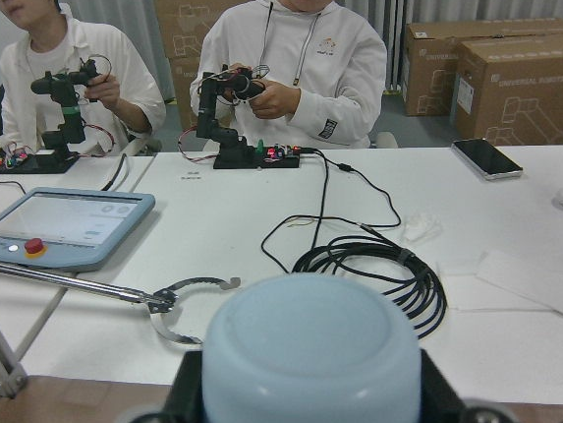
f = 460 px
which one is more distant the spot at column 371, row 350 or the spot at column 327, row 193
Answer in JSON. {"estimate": "spot at column 327, row 193"}
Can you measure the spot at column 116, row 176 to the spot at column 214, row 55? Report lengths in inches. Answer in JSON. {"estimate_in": 20.9}
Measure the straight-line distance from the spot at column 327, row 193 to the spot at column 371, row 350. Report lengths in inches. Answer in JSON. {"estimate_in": 32.6}
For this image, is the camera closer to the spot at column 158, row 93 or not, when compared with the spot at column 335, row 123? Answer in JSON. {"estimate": false}
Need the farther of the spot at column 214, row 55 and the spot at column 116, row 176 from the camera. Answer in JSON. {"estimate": "spot at column 214, row 55"}
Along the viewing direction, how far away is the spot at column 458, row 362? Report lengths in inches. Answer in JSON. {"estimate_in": 23.5}
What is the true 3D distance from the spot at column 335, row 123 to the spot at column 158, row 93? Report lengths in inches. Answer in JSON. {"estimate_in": 24.1}
